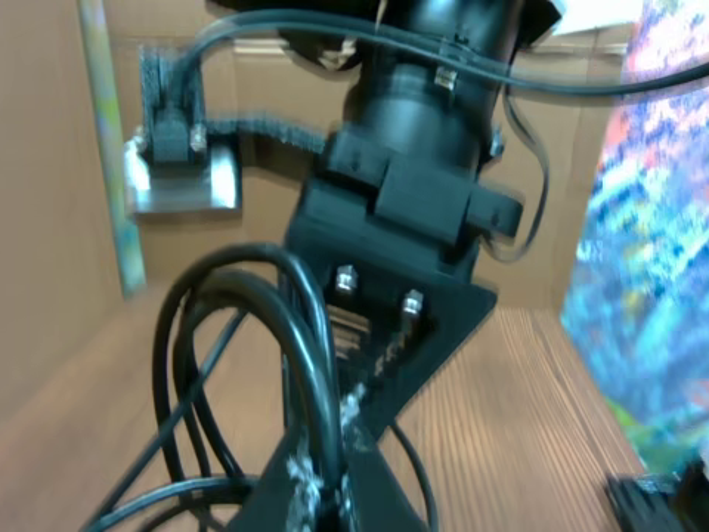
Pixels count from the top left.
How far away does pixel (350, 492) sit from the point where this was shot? 64mm.
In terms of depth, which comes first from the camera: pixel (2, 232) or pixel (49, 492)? Pixel (49, 492).
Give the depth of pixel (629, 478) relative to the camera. 529mm.
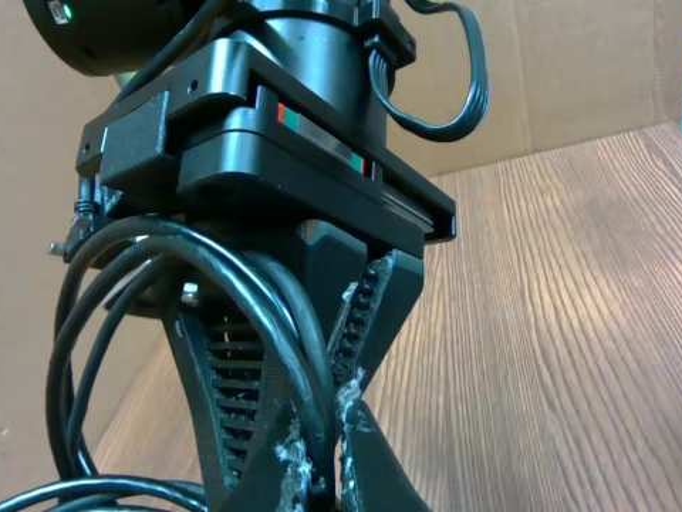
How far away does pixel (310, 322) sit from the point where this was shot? 93mm.
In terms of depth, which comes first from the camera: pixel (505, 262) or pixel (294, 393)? Pixel (294, 393).
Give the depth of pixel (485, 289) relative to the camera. 560mm.
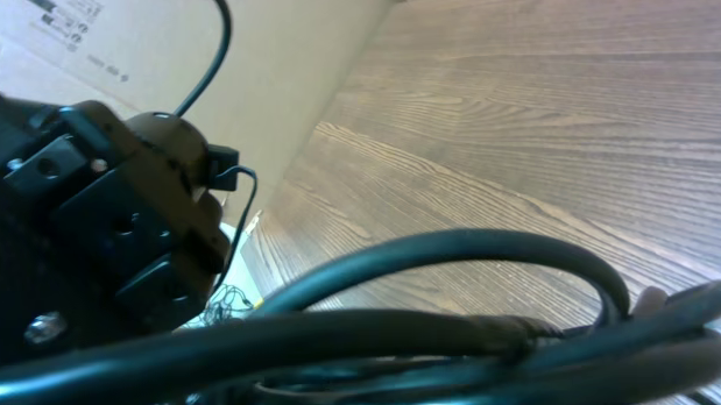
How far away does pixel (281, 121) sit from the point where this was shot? 1014mm.
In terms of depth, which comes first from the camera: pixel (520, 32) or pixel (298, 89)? Pixel (520, 32).
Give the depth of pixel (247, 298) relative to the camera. 902mm.
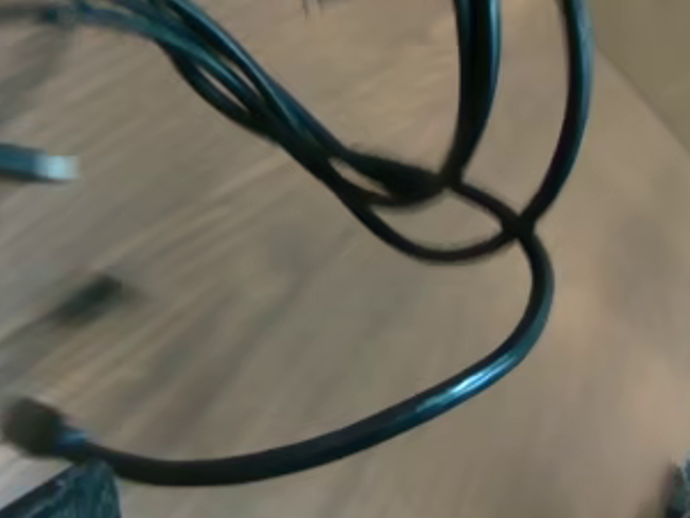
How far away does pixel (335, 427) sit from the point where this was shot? 397mm.
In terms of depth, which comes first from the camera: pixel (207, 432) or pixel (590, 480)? Pixel (207, 432).
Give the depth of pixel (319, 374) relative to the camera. 407mm.
